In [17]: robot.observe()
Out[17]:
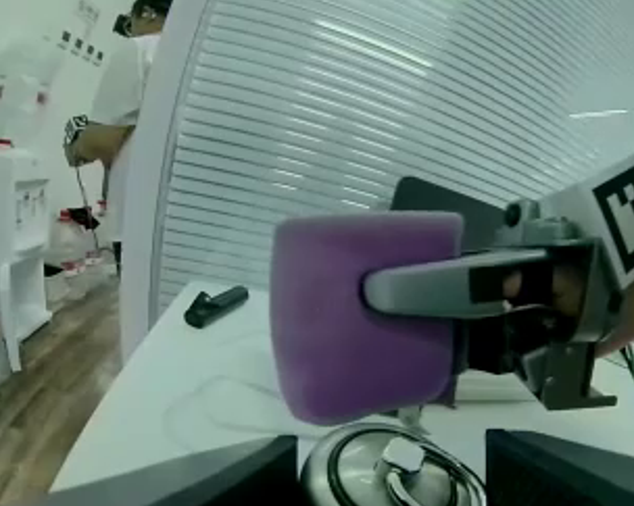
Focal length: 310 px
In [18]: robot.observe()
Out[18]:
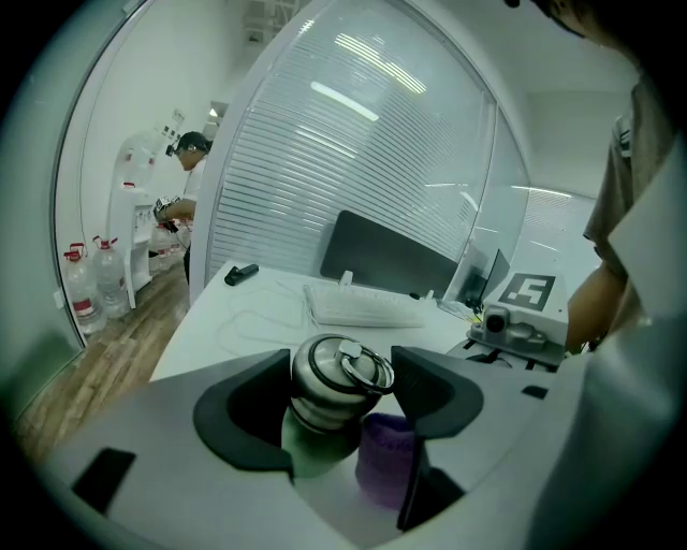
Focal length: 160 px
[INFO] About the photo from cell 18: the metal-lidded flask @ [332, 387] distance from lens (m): 0.087
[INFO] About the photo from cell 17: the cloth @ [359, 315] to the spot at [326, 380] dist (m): 0.045
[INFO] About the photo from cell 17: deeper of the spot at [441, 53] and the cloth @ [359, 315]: spot at [441, 53]
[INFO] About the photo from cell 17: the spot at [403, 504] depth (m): 0.064
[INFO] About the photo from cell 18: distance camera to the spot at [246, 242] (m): 0.476
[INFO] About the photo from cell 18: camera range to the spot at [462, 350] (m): 0.138
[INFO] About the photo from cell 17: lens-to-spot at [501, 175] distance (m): 0.577
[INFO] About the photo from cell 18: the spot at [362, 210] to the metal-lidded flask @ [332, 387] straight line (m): 0.590
